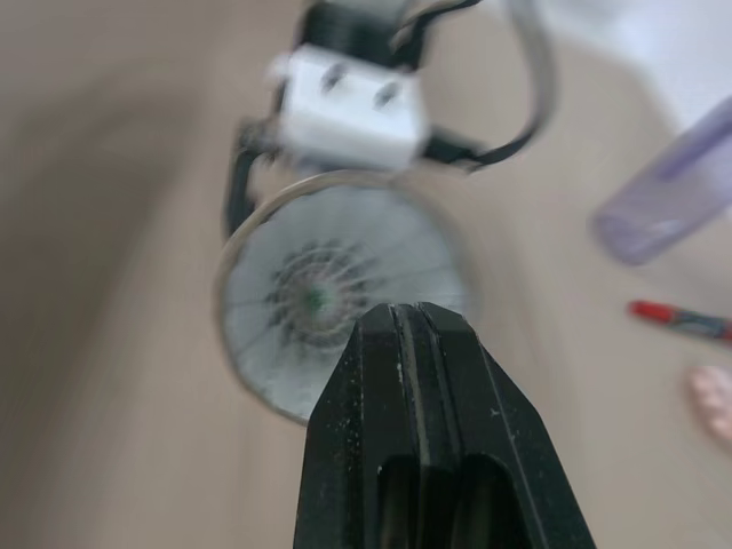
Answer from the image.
The spot at pixel [352, 277] — depth? Use cm. No need to be exact. Answer: 14
So how far away from us is the shuttlecock at pixel [311, 295] in this picture? Use cm. No need to be exact. Answer: 14
Tell me the distance from the viewpoint to the spot at pixel [312, 279]. Use cm. No need to be exact. Answer: 14
what is distance between the spot at pixel [173, 176] and the spot at pixel [420, 311]
Use cm. No need to be exact. Answer: 24
closer to camera: the spot at pixel [173, 176] or the spot at pixel [550, 450]? Answer: spot at pixel [550, 450]
camera to the spot at pixel [94, 361] longer than camera to the spot at pixel [634, 278]? Reply YES or NO. Answer: NO
